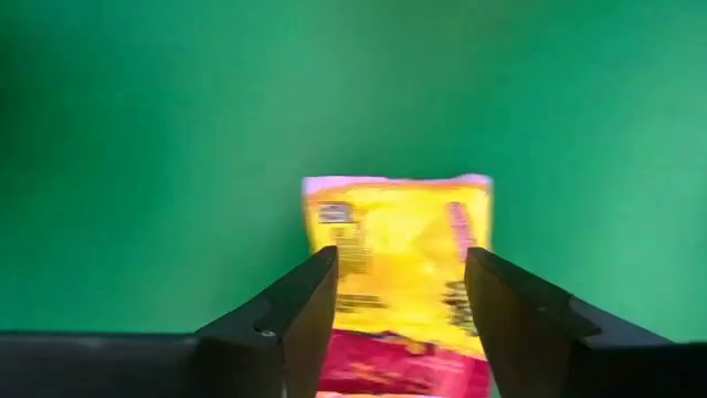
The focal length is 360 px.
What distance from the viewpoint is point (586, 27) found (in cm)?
17.3

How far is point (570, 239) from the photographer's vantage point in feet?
0.551

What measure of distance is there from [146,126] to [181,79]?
2.5cm

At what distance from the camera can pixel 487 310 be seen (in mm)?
88

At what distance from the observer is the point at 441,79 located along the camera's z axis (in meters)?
0.165

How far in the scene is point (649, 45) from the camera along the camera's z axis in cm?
17.7

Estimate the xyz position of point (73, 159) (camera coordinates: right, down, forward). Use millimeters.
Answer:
(-118, -18, 148)

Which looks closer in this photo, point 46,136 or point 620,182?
point 46,136

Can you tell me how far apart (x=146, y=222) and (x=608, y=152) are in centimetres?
21.4

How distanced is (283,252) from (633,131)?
0.584 ft

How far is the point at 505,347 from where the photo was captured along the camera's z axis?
79mm

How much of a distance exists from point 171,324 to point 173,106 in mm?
92

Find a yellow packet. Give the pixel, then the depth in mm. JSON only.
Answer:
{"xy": [399, 265], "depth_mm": 145}

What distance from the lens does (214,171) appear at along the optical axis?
0.502 feet

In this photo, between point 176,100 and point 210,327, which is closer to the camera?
point 210,327

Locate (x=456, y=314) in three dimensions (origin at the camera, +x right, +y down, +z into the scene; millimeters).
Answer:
(41, 46, 147)

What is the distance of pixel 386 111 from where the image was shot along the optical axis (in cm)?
16.2

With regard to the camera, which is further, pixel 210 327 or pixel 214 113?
pixel 214 113
